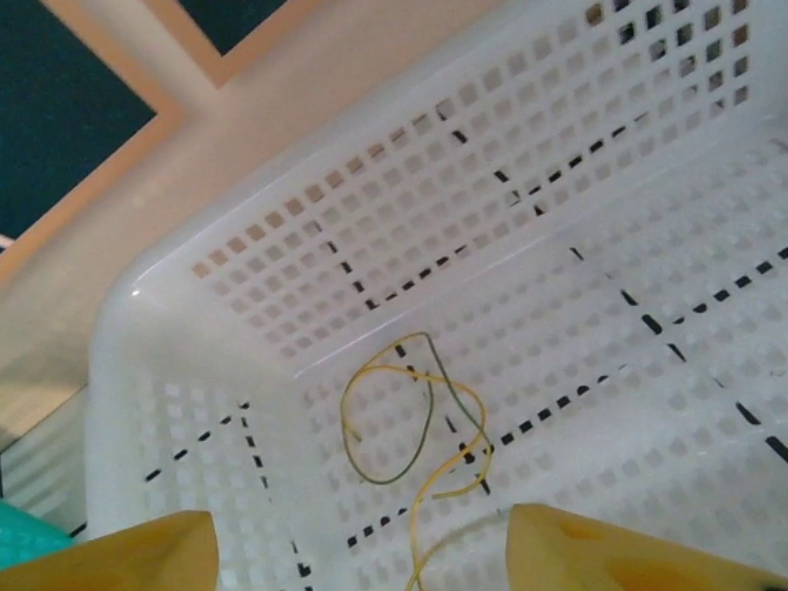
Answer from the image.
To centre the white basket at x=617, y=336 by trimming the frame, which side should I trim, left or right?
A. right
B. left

B. left

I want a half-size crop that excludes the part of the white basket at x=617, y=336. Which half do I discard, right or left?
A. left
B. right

B. right

